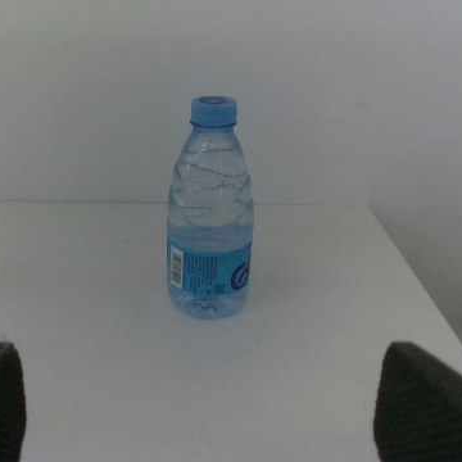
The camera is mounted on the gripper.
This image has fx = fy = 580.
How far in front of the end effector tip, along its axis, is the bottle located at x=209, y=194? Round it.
Roughly 29 centimeters ahead of the tips.
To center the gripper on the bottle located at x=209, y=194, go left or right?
right
